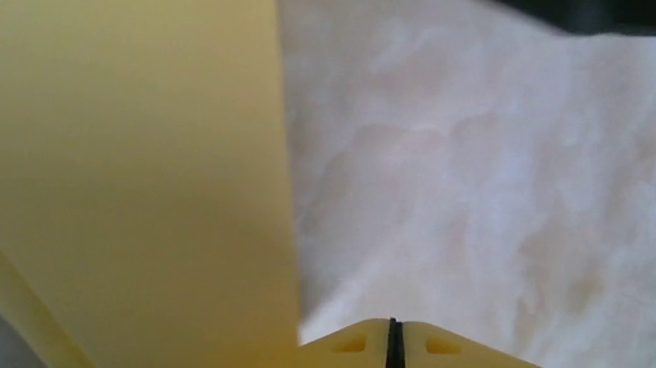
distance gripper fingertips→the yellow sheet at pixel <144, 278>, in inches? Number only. 1.8
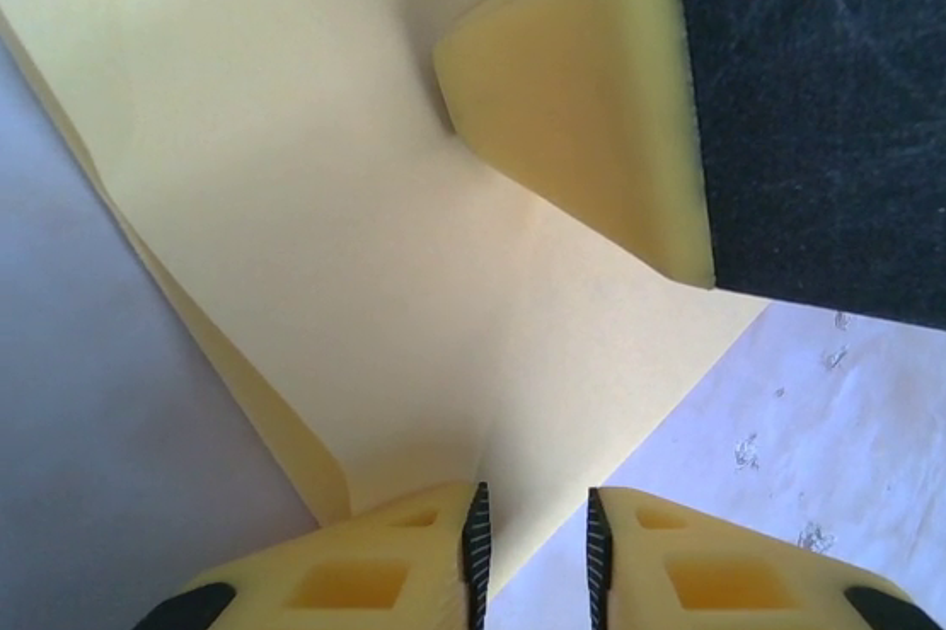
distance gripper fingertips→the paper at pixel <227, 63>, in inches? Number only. 2.7
